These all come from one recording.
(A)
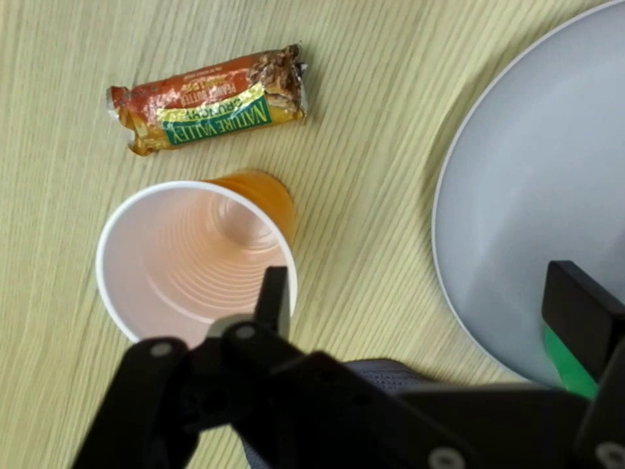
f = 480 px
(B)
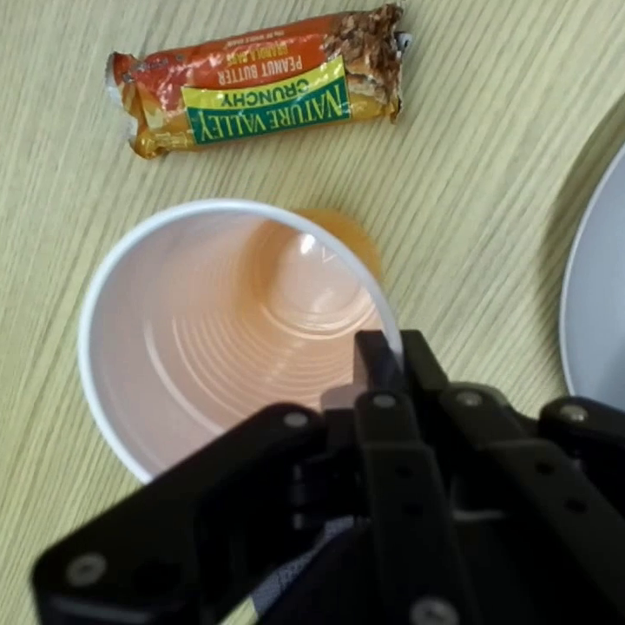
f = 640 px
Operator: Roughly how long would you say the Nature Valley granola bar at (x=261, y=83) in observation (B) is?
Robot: Best guess, 118 mm.
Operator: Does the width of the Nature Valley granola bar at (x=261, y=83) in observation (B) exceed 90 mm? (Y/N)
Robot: N.
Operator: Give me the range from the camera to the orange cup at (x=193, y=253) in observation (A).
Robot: Roughly 297 mm.
